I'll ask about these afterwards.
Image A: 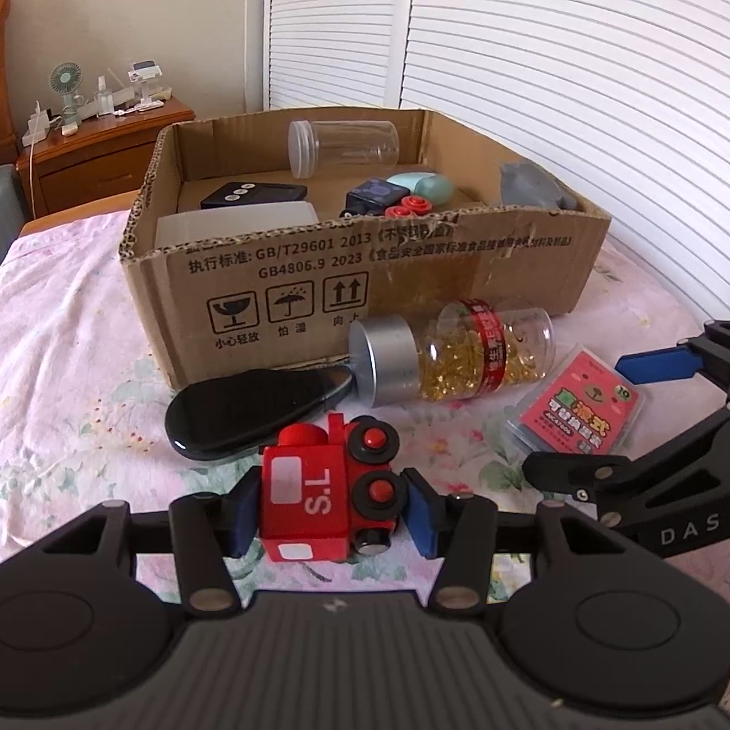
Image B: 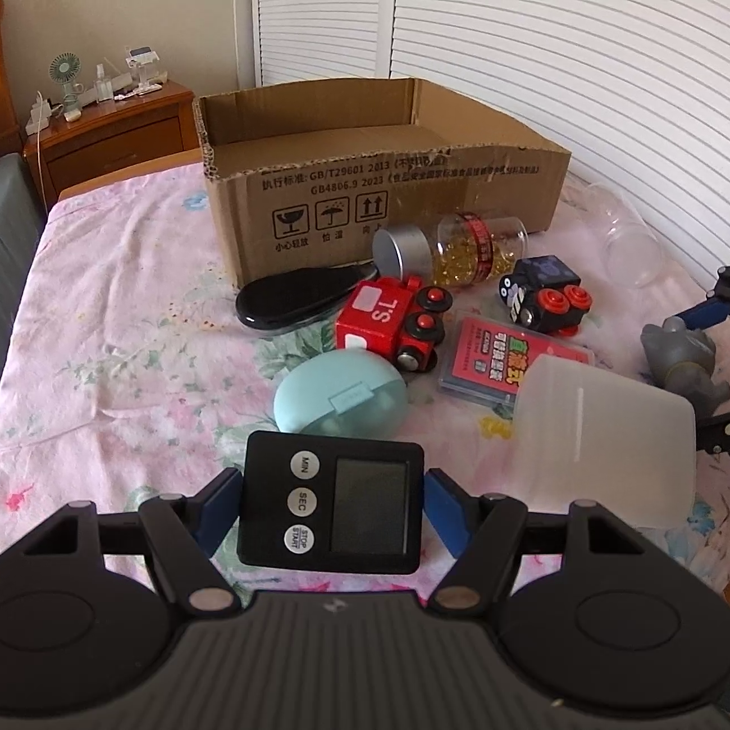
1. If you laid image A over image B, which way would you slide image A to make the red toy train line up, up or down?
up
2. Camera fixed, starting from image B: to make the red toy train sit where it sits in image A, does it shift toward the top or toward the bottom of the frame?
toward the bottom
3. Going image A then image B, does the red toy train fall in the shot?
no
